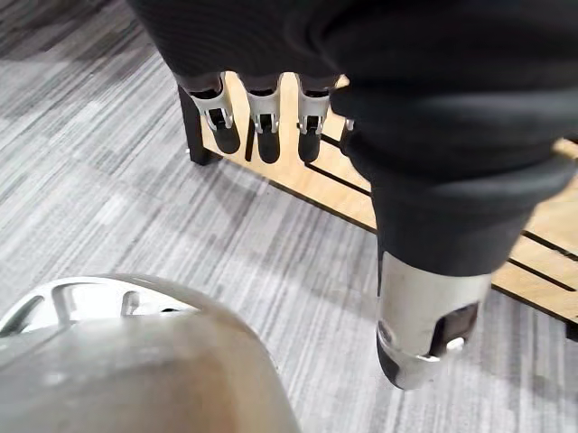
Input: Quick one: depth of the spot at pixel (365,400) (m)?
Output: 0.587 m.
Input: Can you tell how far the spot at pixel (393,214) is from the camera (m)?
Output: About 0.068 m from the camera.
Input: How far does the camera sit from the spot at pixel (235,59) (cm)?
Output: It's about 7.7 cm away.
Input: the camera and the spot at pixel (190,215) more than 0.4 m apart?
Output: Yes
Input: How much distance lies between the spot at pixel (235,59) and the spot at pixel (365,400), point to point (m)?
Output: Close to 0.682 m.
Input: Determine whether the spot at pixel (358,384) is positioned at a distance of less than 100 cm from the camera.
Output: Yes
